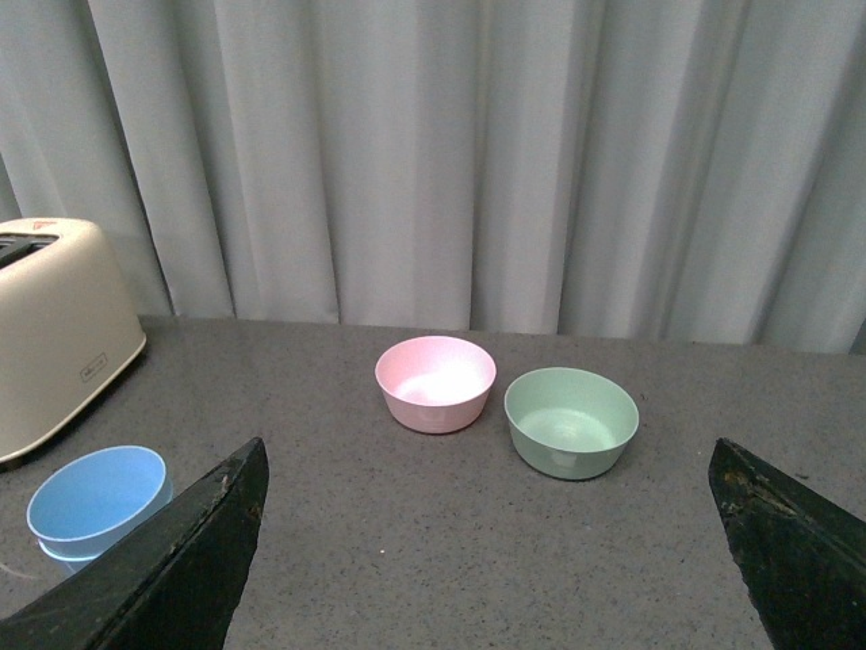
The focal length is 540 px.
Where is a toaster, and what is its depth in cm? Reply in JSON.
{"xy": [71, 328], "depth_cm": 51.5}
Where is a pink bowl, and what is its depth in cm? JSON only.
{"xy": [435, 379], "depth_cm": 58.5}
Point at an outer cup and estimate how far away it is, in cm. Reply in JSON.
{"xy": [95, 500], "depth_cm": 36.3}
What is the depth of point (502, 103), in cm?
57.3
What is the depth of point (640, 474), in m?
0.471
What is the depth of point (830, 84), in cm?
51.8
